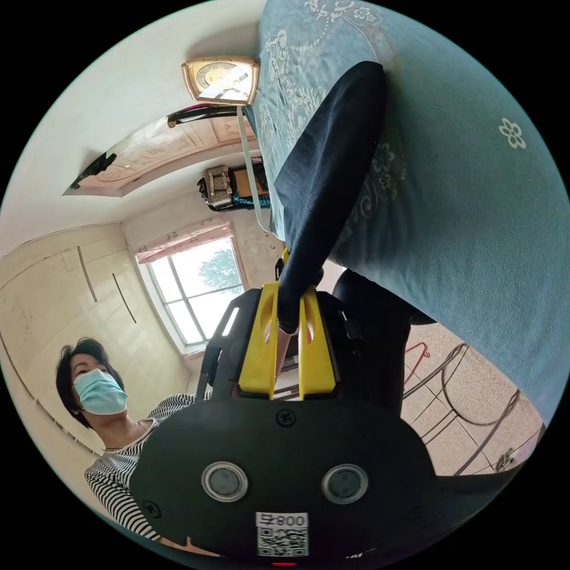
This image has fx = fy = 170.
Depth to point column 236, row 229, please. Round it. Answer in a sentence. Point column 236, row 229 lies at roughly 3.1 m from the camera.
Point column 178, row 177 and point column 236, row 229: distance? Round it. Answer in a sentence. The distance from point column 178, row 177 to point column 236, row 229 is 1.5 m.
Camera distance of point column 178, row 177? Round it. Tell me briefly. The depth at point column 178, row 177 is 1.8 m.
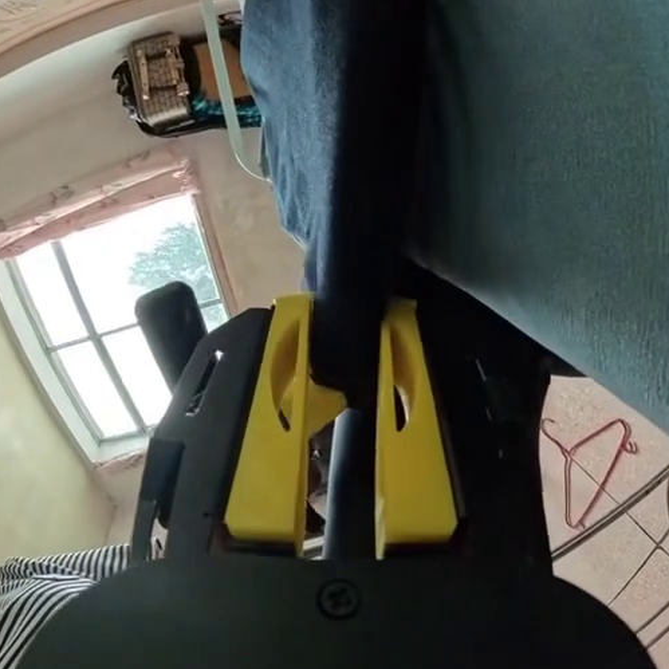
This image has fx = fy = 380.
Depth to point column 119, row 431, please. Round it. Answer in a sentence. Point column 119, row 431 lies at roughly 4.2 m from the camera.
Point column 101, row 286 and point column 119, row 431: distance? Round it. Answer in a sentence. The distance from point column 101, row 286 to point column 119, row 431 is 1.9 m.
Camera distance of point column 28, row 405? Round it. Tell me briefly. The depth at point column 28, row 405 is 3.2 m.
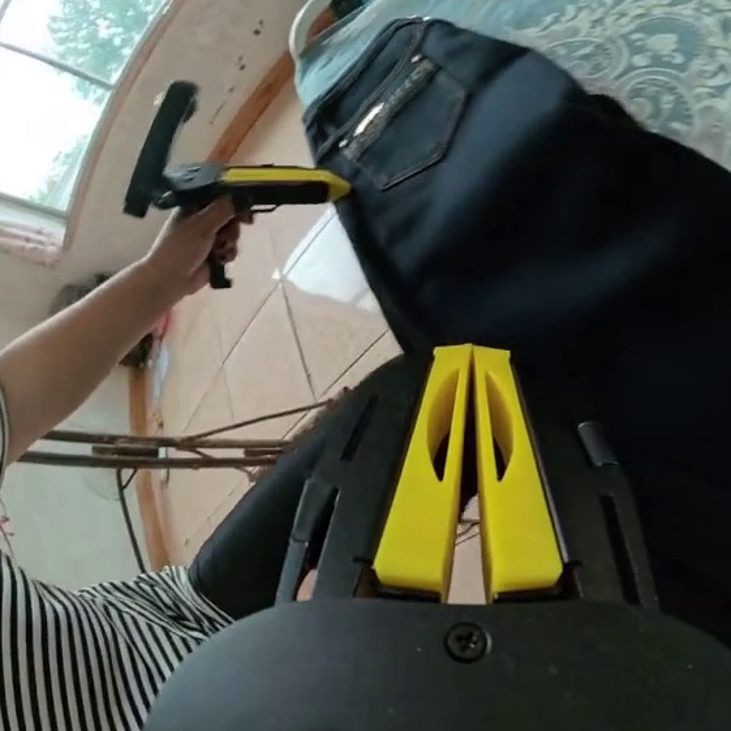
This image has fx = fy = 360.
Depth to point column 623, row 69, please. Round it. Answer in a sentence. Point column 623, row 69 lies at roughly 0.2 m from the camera.
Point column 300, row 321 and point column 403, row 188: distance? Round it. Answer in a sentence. The distance from point column 300, row 321 to point column 403, row 188 is 1.3 m.
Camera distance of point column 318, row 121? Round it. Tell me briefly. The depth at point column 318, row 121 is 0.5 m.
